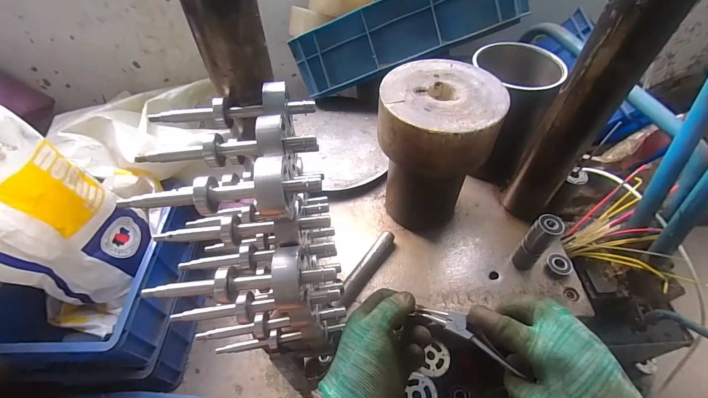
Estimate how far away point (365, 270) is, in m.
0.47
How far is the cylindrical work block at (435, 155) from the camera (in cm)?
46.8
